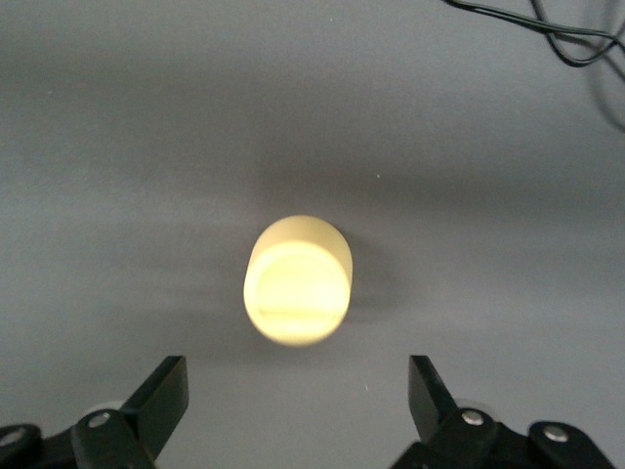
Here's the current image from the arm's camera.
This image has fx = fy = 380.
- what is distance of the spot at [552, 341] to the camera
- About 29.7 centimetres.
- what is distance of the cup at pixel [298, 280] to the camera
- About 19.7 centimetres.
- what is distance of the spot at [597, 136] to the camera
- About 28.0 centimetres.
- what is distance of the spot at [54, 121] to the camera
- About 27.4 centimetres.
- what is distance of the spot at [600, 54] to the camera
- About 27.2 centimetres.
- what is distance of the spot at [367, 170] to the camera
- About 28.1 centimetres.
